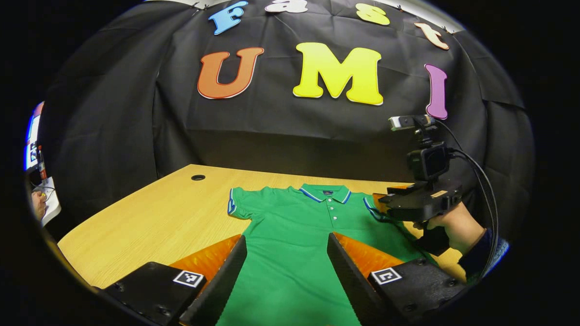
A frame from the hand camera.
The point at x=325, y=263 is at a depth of 20.2 cm.
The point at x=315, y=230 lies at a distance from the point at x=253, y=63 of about 68.5 cm.
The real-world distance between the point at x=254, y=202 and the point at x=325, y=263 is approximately 24.4 cm.
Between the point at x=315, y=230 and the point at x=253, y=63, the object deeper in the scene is the point at x=253, y=63.
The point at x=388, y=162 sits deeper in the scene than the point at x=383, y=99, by 9.4 cm.
